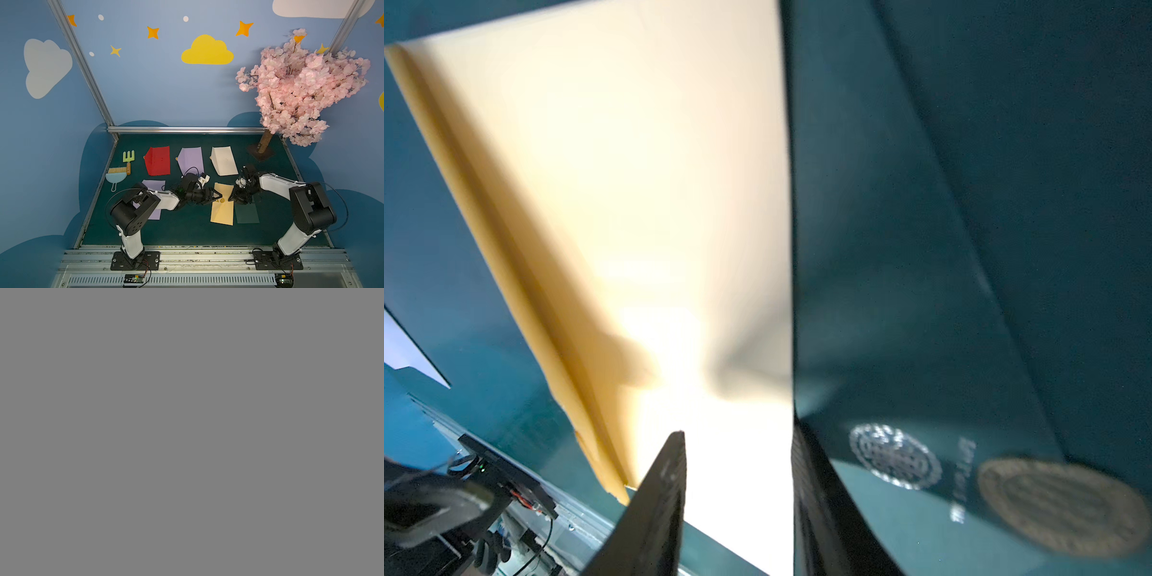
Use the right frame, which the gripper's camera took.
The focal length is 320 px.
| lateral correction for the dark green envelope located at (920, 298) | right |
